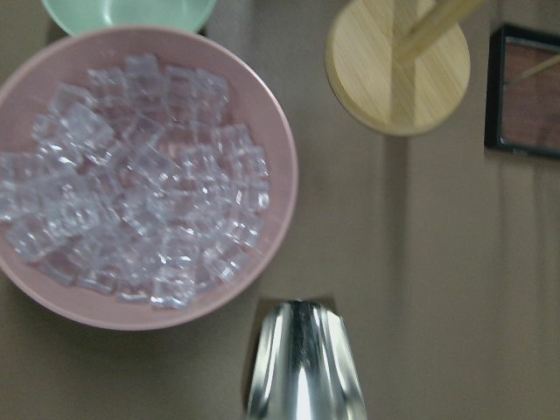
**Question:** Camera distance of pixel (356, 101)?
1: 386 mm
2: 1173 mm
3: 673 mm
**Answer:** 1

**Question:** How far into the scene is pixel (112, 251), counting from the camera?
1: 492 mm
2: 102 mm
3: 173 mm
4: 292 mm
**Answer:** 4

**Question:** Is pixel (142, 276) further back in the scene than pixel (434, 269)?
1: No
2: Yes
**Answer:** 1

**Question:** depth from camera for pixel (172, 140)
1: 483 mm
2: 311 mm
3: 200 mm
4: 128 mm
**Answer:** 2

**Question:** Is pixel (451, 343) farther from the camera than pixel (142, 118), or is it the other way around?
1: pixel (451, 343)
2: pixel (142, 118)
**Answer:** 1

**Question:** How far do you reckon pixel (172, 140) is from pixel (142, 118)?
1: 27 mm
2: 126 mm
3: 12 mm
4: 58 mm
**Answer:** 1

